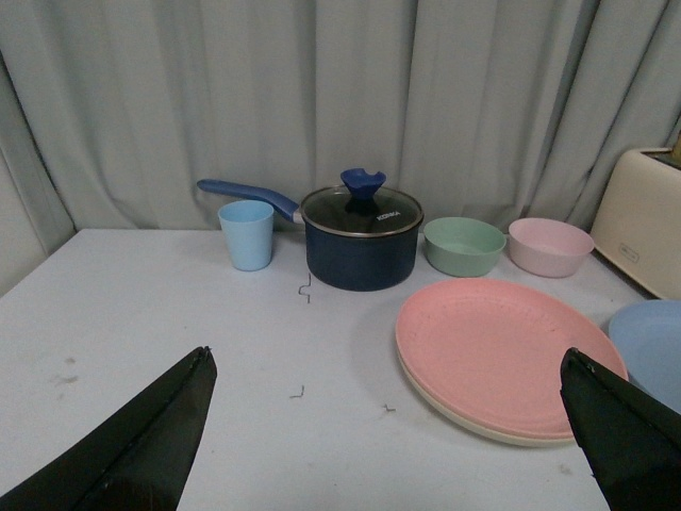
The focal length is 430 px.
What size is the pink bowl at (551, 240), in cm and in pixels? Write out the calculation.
Real size ≈ 11.2 cm
Edges: (509, 242), (588, 253)
Size in the image = sqrt((588 - 509)^2 + (253 - 242)^2) = 80 px
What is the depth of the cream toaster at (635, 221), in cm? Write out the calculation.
Real size ≈ 18.6 cm
Edges: (635, 150), (635, 280)
Size in the image = 280 - 150 = 130 px
Depth = focal length * real size / size in the image = 430 * 18.6 / 130 = 61.5 cm
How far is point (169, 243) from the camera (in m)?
0.676
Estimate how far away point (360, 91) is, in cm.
57.0
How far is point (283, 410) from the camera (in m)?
0.399
